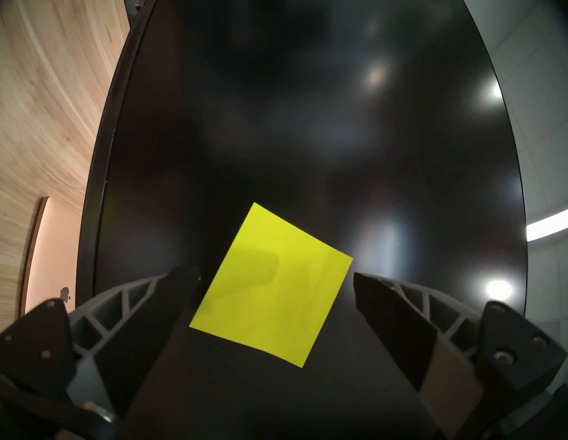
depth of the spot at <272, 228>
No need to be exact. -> around 0.15 meters
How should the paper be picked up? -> Pinch it gently by an edge and peel it up slowly so it doesn't tear or crease.
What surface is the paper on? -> A glossy black flat surface
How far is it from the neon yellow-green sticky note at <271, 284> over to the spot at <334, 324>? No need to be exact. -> around 0.05 meters
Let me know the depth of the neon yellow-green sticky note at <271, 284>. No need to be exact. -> around 0.15 meters
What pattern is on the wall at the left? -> It has a light wood-grain pattern with flowing lines.
